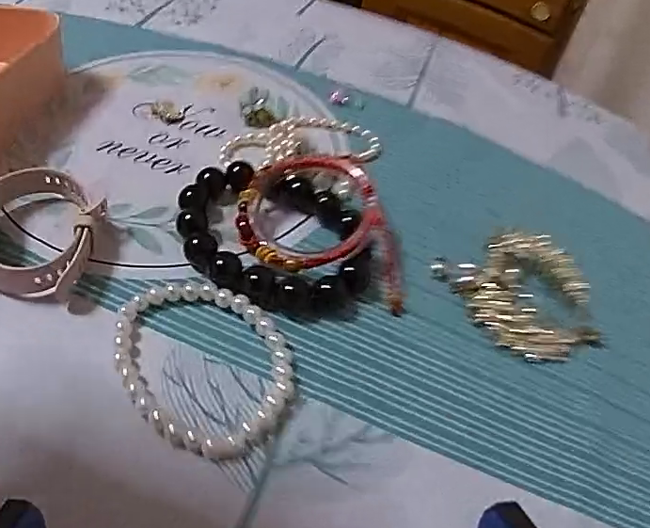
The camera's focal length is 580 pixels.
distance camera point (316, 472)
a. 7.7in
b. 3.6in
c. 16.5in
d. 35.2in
a
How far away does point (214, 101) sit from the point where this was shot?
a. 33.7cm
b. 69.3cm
a
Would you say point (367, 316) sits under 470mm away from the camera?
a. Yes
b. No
a
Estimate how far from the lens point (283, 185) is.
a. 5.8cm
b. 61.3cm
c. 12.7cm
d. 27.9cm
d
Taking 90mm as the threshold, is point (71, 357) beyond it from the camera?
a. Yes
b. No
a
